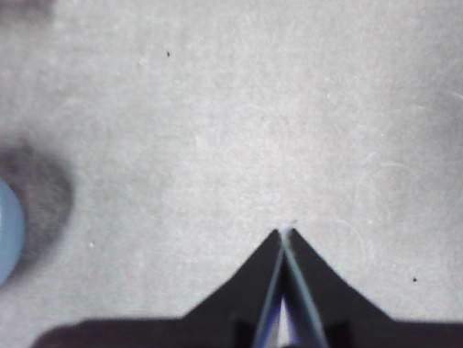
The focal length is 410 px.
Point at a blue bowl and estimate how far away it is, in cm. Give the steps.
Position in the image: (5, 252)
Edges: (5, 182), (5, 280)
Size in pixels = 280 - 182 = 98 px
Physical size: about 7.1 cm
Depth = focal length * physical size / size in pixels = 410 * 7.1 / 98 = 29.7 cm
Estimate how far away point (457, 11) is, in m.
0.331
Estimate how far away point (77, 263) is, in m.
0.323
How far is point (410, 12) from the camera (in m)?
0.336
